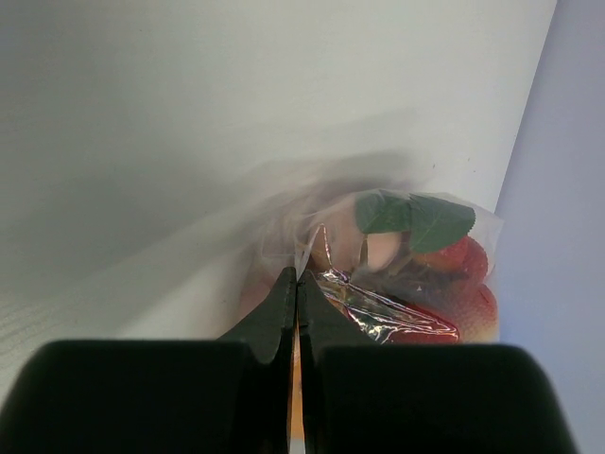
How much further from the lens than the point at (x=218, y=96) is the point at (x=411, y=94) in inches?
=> Close to 4.3 inches.
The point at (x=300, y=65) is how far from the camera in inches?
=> 6.3 inches.
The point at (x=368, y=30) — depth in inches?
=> Depth: 7.4 inches.
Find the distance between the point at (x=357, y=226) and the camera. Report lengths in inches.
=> 7.0 inches.
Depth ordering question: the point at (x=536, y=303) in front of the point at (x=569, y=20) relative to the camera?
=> No.
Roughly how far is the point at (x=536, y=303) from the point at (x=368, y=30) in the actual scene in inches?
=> About 22.4 inches.
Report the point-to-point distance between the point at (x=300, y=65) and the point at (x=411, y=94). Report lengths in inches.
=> The distance is about 4.5 inches.
